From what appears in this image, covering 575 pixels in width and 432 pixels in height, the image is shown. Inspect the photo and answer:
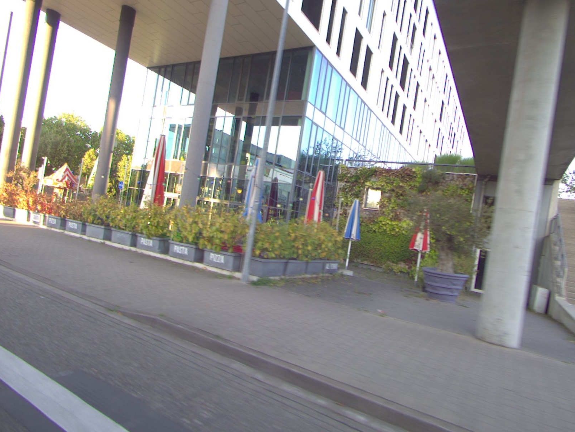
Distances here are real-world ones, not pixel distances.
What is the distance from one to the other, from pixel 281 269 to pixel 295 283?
52 cm

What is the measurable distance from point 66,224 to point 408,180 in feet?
54.3

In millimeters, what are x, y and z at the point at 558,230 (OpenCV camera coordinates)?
(13262, 660, 16904)

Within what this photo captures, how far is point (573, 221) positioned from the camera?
57.9 ft

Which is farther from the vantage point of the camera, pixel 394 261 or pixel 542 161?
pixel 394 261

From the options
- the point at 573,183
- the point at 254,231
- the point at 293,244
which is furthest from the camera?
the point at 573,183

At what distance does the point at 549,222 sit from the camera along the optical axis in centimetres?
1655

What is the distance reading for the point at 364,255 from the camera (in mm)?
20979

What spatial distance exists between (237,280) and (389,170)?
14988 mm

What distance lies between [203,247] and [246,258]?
1639 mm

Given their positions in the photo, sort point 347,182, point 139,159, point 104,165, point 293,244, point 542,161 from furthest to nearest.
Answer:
point 139,159 → point 347,182 → point 104,165 → point 293,244 → point 542,161

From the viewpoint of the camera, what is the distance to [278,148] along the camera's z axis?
62.1ft

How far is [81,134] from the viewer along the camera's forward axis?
253 ft

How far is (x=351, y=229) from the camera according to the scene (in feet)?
58.4

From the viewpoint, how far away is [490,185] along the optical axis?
18.1 metres

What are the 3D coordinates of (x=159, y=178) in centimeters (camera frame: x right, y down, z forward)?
(-580, -164, 1632)

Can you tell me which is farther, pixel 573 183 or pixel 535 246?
pixel 573 183

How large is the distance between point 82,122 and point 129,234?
81.7 m

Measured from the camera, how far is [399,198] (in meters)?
20.3

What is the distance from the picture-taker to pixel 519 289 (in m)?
5.36

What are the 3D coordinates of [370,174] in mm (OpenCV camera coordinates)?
(5005, -2415, 21241)

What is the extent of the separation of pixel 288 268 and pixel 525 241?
5297mm

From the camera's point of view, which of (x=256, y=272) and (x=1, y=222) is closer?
(x=256, y=272)
